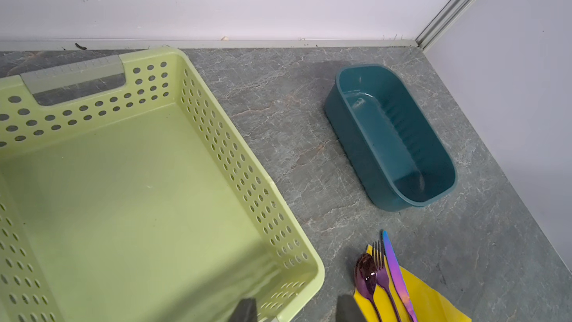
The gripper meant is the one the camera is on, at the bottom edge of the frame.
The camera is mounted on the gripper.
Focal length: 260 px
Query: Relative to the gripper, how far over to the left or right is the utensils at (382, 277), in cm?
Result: right by 13.1 cm
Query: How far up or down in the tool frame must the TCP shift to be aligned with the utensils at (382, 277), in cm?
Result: down by 21.5 cm
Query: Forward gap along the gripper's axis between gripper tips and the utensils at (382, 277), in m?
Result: 0.204 m
